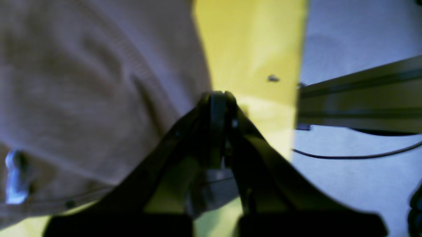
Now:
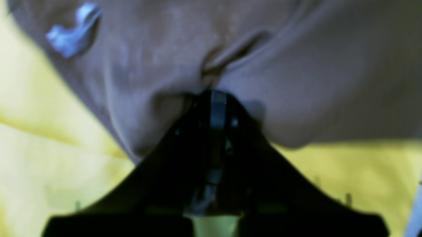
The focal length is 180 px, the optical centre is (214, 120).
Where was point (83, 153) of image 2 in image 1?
out of view
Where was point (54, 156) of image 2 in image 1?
out of view
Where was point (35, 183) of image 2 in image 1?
out of view
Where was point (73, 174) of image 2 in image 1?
out of view
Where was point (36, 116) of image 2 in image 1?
out of view
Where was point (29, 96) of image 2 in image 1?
out of view
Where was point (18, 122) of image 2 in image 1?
out of view
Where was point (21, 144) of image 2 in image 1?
out of view
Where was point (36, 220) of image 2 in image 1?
out of view
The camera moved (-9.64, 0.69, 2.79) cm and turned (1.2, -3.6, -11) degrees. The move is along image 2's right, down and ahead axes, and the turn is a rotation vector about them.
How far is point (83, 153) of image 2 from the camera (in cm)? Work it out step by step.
Same point in image 1: out of view, so can't triangulate
Estimated depth ≈ 11.3 cm
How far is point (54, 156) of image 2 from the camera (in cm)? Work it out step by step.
Same point in image 1: out of view, so can't triangulate
Estimated depth ≈ 11.2 cm
